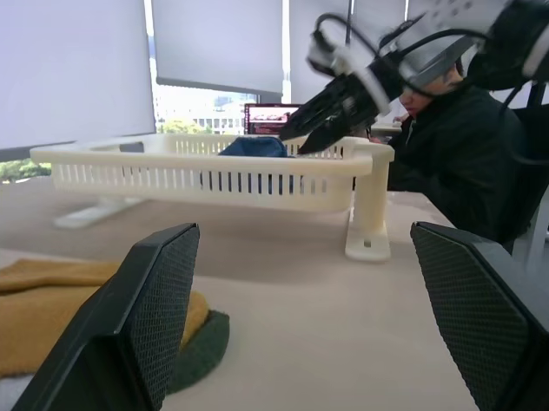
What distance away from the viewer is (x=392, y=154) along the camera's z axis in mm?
327

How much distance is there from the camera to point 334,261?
1.044 ft

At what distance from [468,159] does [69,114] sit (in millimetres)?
1013

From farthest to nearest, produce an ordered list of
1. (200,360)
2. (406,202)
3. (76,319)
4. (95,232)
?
(406,202), (95,232), (200,360), (76,319)

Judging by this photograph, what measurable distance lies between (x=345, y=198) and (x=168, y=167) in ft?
0.498

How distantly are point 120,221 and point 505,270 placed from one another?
16.65 inches

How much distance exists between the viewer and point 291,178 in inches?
10.90

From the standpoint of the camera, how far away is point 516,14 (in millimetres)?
285

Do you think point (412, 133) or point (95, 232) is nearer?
point (95, 232)

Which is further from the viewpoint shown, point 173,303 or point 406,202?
point 406,202

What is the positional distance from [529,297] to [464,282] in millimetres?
14

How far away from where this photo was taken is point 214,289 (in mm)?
266

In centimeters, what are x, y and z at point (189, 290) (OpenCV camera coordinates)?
(-2.3, 2.3, 9.3)

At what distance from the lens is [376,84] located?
13.15 inches

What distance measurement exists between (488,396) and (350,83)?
32.2cm

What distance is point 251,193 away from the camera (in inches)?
11.68

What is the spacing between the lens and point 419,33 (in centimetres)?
32.0

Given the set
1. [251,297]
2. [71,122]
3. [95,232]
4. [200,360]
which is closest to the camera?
[200,360]

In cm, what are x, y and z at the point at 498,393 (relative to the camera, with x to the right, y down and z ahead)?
(4.3, 3.6, 6.4)

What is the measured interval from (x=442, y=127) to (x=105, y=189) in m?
0.811

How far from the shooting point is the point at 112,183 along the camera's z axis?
1.098 feet

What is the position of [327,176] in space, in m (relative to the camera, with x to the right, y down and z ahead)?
(0.042, -0.023, 0.269)

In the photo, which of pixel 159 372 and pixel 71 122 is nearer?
pixel 159 372
